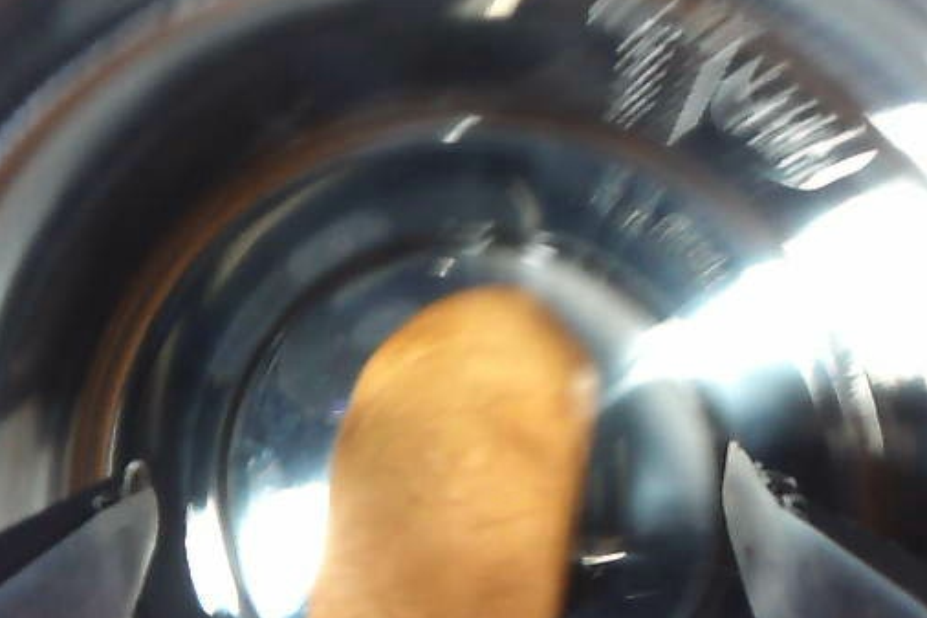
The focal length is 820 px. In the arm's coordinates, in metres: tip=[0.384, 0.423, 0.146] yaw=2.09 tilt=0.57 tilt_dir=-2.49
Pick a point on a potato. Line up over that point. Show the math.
Potato: pixel (455, 494)
Spot straight below the gripper: (456, 487)
Offset right in the image: about 0.000 m
Offset up in the image: about -0.001 m
Image right, in the arm's axes = (cos(yaw), sin(yaw)) = (cos(2.09), sin(2.09)) = (-0.496, 0.868)
Image up, in the arm's axes = (-sin(yaw), cos(yaw)) = (-0.868, -0.496)
Move = offset right * image right + offset up * image up = 0.000 * (-0.496, 0.868) + (-0.001) * (-0.868, -0.496) = (0.001, 0.000) m
New position = tip + move = (0.384, 0.423) + (0.001, 0.000) = (0.385, 0.423) m
Distance to move = sqrt(0.001^2 + 0.000^2) = 0.001 m
Already lined up (within 0.02 m)? 0.001 < 0.02, so yes
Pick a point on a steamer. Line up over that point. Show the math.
Steamer: pixel (764, 127)
Spot straight below the gripper: (456, 487)
Offset right in the image: about 0.062 m
Offset up in the image: about 0.073 m
Image right, in the arm's axes = (cos(yaw), sin(yaw)) = (cos(2.09), sin(2.09)) = (-0.496, 0.868)
Image up, in the arm's axes = (-sin(yaw), cos(yaw)) = (-0.868, -0.496)
Move = offset right * image right + offset up * image up = 0.062 * (-0.496, 0.868) + 0.073 * (-0.868, -0.496) = (-0.094, 0.018) m
New position = tip + move = (0.384, 0.423) + (-0.094, 0.018) = (0.290, 0.441) m
Distance to move = sqrt((-0.094)^2 + 0.018^2) = 0.096 m
Already lined up (within 0.02 m)? 0.096 >= 0.02, so no
